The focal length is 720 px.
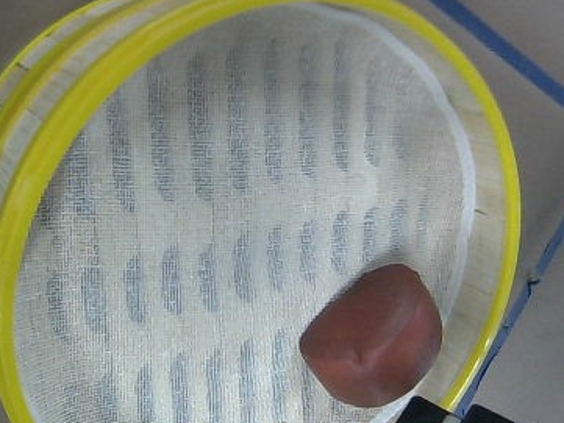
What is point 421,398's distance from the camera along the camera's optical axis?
318 millimetres

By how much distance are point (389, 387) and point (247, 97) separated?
13.7 cm

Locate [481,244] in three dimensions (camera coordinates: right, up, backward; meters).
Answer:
(0.087, -0.015, -0.328)

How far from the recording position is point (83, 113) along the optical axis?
214mm

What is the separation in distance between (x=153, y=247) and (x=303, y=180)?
0.067 metres

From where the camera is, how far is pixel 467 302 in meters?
0.335

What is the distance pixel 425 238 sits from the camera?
32.3 centimetres

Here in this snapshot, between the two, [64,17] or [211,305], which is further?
[64,17]

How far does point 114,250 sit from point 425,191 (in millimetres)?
134

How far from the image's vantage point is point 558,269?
529 millimetres

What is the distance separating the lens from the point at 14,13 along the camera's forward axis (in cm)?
31.1

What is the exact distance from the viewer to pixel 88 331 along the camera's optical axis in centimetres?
26.3

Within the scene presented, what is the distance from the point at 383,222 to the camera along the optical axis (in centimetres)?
31.4

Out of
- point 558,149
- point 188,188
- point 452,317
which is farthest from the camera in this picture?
point 558,149

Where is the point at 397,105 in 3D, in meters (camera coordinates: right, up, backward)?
(0.045, 0.041, -0.292)

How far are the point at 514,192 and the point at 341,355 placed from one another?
0.099m

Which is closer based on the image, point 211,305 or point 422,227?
point 211,305

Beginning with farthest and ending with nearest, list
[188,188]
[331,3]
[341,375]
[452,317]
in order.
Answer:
[452,317] → [341,375] → [188,188] → [331,3]

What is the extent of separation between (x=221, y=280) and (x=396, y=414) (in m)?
0.111

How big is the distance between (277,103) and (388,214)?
73 millimetres

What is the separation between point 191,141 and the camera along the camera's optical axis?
26.6cm

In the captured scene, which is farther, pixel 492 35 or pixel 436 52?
pixel 492 35

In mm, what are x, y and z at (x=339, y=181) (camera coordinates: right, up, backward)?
(23, 12, -301)
